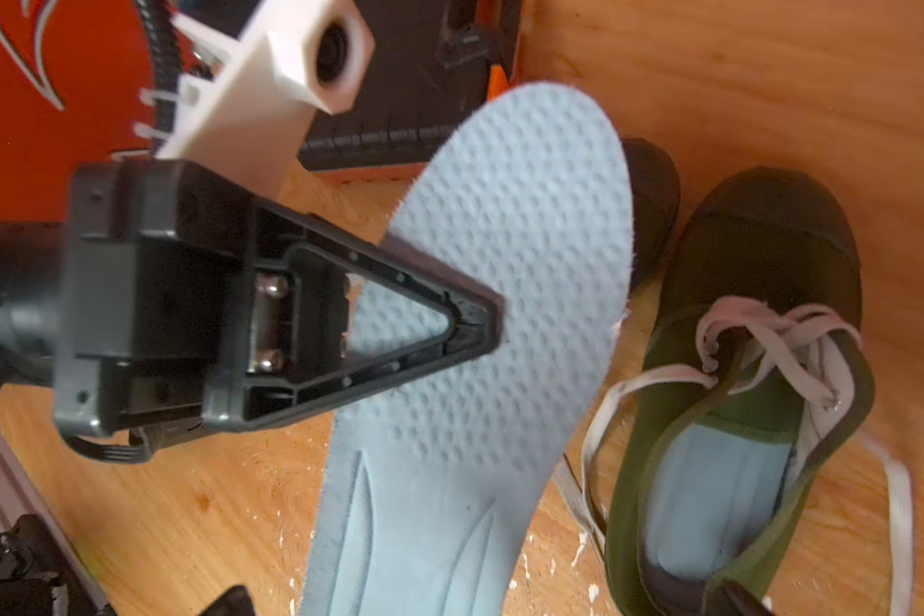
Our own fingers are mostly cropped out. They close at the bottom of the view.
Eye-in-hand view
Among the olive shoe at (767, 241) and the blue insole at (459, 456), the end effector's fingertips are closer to the blue insole.
